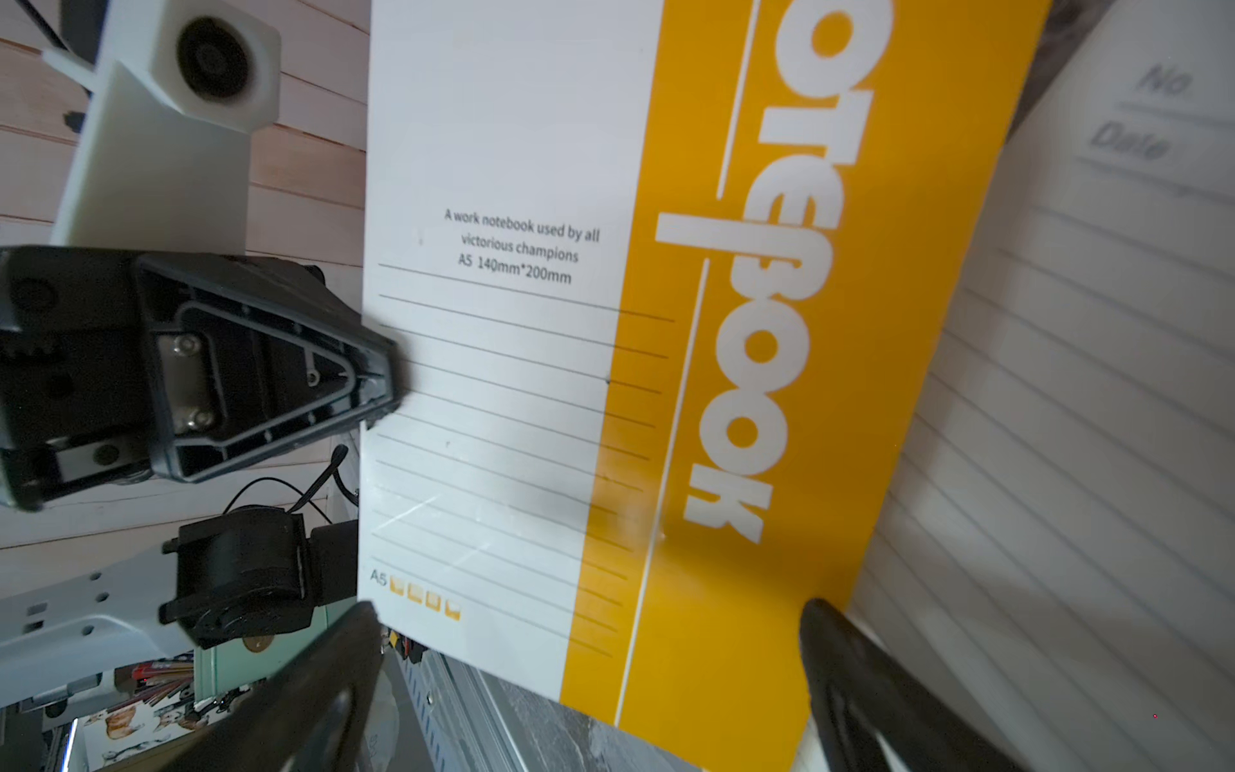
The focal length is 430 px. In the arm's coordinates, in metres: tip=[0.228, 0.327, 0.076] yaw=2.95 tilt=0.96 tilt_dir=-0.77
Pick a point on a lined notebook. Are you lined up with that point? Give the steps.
Lined notebook: at (1044, 590)
Going straight down, the gripper lands at: (660, 595)
Gap right in the image ≈ 0.064 m
Gap up in the image ≈ 0.010 m
Image right, in the arm's axes = (cos(yaw), sin(yaw)) = (cos(2.95), sin(2.95)) = (-0.982, 0.190)
Image up, in the arm's axes = (-sin(yaw), cos(yaw)) = (-0.190, -0.982)
Move = gap right · image right + gap up · image up = 0.064 · (-0.982, 0.190) + 0.010 · (-0.190, -0.982) = (-0.065, 0.002) m
New position = tip + move = (0.228, 0.327) + (-0.065, 0.002) = (0.163, 0.329) m
Length of the move = √((-0.065)² + 0.002²) = 0.065 m
Lined up (within 0.02 m)? 0.065 ≥ 0.02, so no
